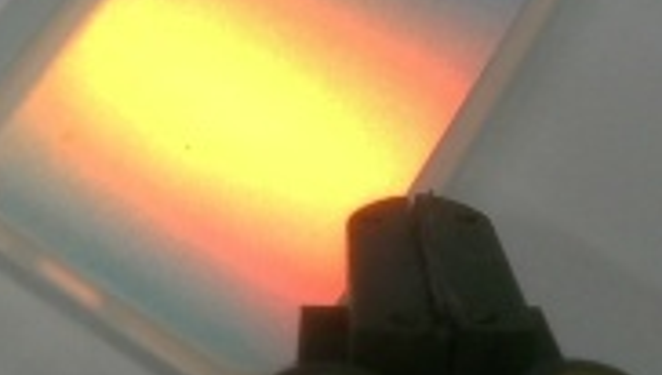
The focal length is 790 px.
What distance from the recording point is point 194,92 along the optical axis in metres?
0.13

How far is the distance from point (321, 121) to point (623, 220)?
4.9cm

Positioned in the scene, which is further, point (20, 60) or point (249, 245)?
point (20, 60)

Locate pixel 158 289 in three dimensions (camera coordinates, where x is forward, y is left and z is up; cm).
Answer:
(12.1, 2.6, -1.6)

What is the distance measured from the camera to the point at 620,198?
0.12 m

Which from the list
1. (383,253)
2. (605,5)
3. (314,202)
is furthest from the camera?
(605,5)

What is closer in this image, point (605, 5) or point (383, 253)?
point (383, 253)

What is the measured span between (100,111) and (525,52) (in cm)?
7.1

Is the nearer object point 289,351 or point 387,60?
point 289,351

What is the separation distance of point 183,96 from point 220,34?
0.50 inches

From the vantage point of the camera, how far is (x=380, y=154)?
0.11m

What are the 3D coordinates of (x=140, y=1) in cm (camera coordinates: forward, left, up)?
(13.9, 3.3, 3.2)

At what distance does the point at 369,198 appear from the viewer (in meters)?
0.10

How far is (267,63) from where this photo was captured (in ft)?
0.43

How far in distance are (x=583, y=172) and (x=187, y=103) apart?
64mm

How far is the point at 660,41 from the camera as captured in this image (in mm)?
127

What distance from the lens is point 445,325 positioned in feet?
0.25

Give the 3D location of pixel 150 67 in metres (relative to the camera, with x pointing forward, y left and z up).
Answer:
(0.134, 0.030, 0.020)

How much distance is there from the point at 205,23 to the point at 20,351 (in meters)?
0.06

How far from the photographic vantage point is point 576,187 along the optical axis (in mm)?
120

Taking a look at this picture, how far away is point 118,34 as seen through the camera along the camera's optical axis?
0.14 m

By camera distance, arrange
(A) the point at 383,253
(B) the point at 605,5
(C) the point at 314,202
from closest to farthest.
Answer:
(A) the point at 383,253 → (C) the point at 314,202 → (B) the point at 605,5
